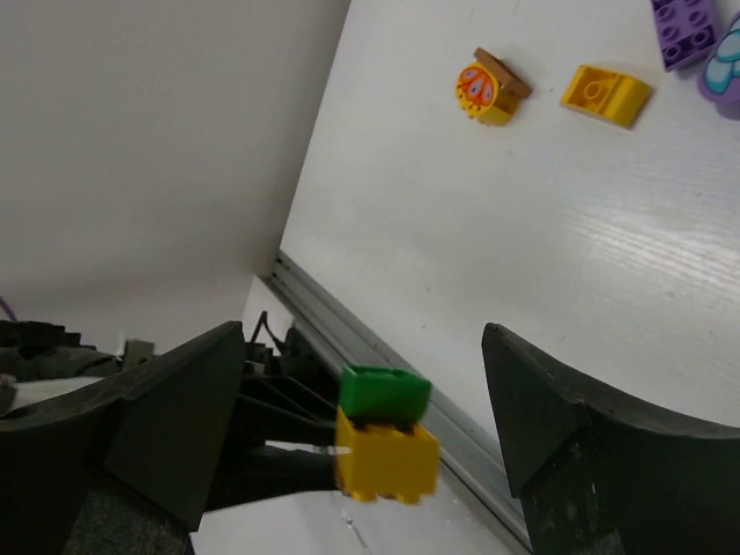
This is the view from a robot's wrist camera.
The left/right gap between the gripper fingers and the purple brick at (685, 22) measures 20 centimetres right.
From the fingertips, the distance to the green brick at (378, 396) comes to 4 centimetres.
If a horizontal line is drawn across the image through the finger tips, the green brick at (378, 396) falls below it.
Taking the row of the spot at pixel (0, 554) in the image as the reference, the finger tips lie above it.
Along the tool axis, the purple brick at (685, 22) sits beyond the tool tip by 24 centimetres.
